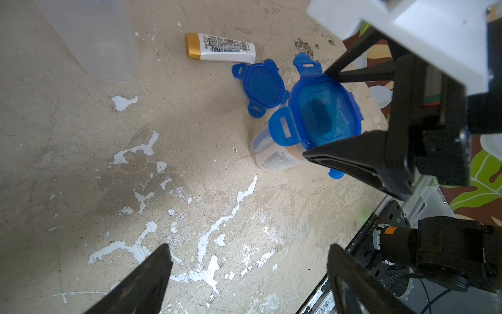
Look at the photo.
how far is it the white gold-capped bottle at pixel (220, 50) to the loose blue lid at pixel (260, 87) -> approximately 9.1 centimetres
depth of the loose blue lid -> approximately 33.2 centimetres
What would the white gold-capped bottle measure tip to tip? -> approximately 11.8 centimetres
